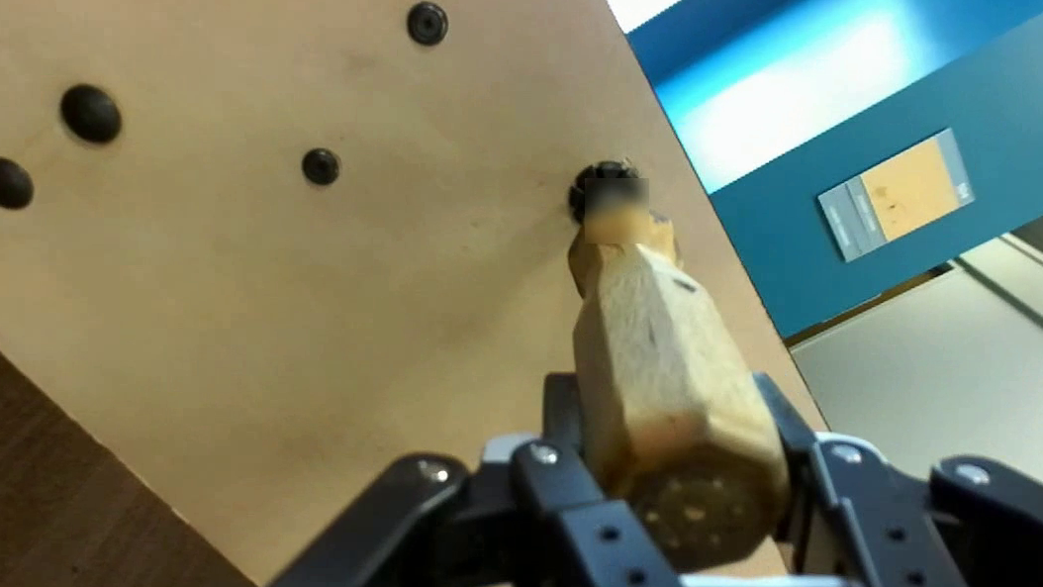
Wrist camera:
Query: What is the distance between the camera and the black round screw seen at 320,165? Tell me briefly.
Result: Depth: 27.8 centimetres.
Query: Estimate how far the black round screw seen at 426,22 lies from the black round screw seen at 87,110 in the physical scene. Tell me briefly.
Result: It comes to 13.1 centimetres.
